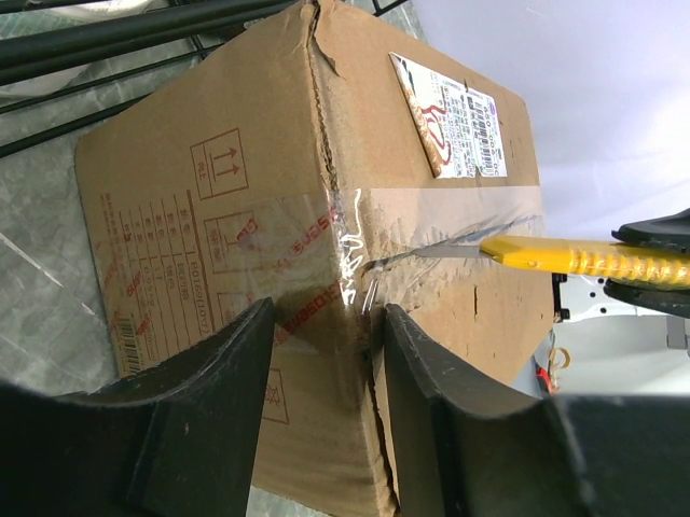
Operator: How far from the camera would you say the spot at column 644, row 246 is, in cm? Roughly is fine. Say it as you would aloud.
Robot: fourteen centimetres
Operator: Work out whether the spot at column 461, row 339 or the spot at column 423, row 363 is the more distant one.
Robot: the spot at column 461, row 339
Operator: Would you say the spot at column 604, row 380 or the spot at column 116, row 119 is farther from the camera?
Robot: the spot at column 604, row 380
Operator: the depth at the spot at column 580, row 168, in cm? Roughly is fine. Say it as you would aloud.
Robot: seventy-three centimetres
